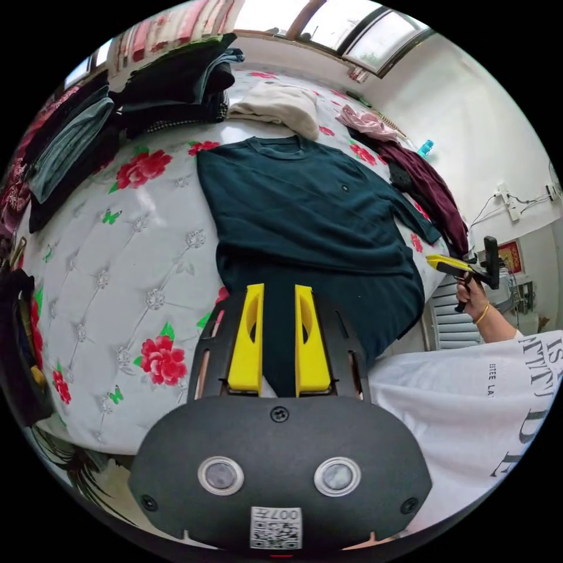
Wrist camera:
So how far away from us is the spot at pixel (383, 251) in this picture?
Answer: Around 12.9 in.
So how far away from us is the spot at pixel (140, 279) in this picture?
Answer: Around 7.7 in.
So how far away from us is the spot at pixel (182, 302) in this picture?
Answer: Around 8.3 in.
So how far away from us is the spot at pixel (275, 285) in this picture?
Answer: Around 9.9 in.
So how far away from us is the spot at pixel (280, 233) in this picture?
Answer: Around 10.5 in.
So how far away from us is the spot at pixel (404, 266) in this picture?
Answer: Around 13.8 in.
